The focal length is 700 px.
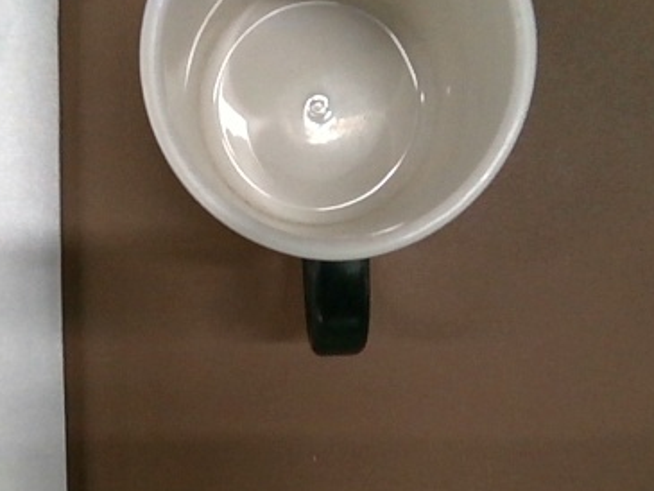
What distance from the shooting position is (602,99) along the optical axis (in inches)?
10.48

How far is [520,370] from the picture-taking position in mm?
270

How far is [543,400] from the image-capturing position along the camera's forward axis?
27.2 cm

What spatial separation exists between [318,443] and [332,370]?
3.0 centimetres

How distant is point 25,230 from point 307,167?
0.108 metres

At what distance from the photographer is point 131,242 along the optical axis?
10.13 inches

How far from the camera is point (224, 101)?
0.831ft

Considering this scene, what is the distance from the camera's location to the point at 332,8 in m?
0.255

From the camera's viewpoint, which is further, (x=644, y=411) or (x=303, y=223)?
(x=644, y=411)

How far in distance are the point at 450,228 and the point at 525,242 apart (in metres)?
0.029

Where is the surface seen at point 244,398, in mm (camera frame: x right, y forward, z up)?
(-32, 264, -59)

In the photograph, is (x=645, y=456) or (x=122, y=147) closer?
(x=122, y=147)

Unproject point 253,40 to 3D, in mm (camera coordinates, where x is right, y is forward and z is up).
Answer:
(-27, 253, 73)

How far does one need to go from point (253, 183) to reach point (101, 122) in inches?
2.39

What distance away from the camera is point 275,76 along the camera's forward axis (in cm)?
25.5

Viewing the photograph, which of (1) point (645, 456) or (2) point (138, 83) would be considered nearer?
(2) point (138, 83)

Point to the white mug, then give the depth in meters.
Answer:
[337, 67], 0.256 meters

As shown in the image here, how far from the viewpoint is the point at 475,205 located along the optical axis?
0.871 feet
